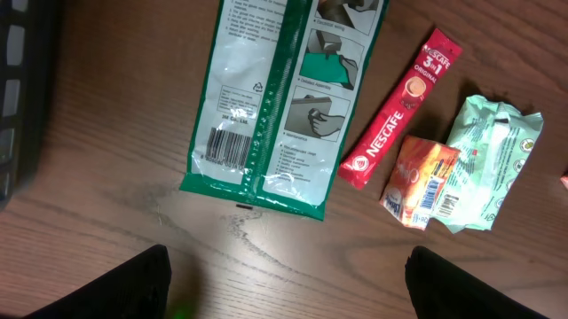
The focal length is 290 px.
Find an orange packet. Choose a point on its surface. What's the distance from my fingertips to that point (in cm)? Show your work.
Where the fingertips would meet: at (283, 261), depth: about 9.5 cm
Orange packet: at (427, 159), depth: about 23.2 cm
Ahead = object depth - fingertip depth = 23.2 - 9.5 = 13.7 cm
Right of the fingertips: about 11.5 cm
Down from the fingertips: about -3.4 cm
Total distance = sqrt(ahead^2 + right^2 + down^2) = sqrt(13.7^2 + 11.5^2 + (-3.4)^2) = 18.2 cm
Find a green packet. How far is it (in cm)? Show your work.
Location: (493, 136)
Opposite edges: (450, 228), (507, 105)
Apparent size = sqrt((507 - 450)^2 + (228 - 105)^2) = 136 px
Real size: about 12.8 cm
Depth = focal length * real size / apparent size = 290 * 12.8 / 136 = 27.3 cm
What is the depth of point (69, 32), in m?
0.239
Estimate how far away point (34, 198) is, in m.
0.271
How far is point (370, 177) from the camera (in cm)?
28.5
